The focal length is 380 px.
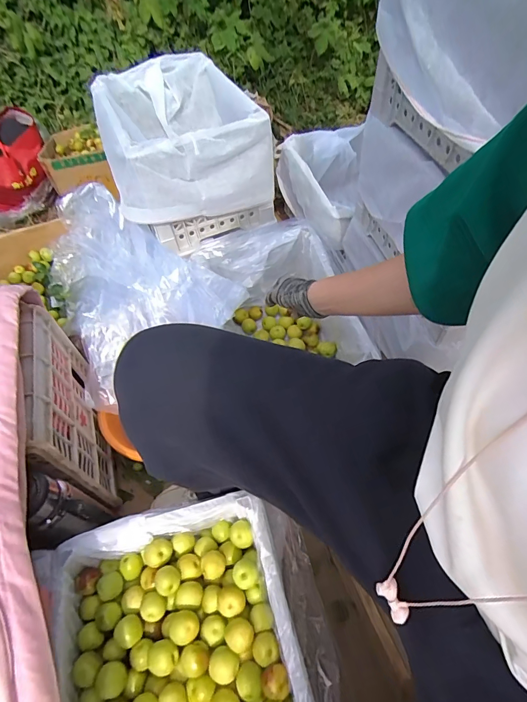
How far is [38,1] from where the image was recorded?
139.9 cm

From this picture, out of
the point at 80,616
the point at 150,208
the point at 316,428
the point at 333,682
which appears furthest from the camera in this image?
the point at 150,208

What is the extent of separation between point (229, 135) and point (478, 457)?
2.414 feet

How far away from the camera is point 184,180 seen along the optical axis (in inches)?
29.76

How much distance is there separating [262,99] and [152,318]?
146.7 centimetres

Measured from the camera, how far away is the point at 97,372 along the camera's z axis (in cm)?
77.9

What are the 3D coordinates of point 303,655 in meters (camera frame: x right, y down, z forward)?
(0.045, 0.346, 0.433)

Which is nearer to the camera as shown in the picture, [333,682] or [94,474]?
[333,682]

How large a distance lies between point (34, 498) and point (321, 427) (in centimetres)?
40.2

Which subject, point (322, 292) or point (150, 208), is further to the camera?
point (150, 208)

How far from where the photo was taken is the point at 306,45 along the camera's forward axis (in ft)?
5.87

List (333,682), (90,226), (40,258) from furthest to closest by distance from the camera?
(40,258), (90,226), (333,682)

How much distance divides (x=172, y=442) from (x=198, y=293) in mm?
440

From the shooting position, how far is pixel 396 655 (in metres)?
0.61

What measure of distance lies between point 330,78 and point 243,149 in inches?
54.92

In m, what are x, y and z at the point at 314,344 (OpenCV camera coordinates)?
(0.120, -0.015, 0.901)

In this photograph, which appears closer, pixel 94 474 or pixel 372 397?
pixel 372 397

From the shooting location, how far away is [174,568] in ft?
1.68

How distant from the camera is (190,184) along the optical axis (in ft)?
2.52

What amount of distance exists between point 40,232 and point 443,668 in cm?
117.8

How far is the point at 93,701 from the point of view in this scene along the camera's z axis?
45.0 cm

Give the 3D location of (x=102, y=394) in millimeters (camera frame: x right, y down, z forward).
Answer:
(-329, 89, 778)

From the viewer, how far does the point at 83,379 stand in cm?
80.1
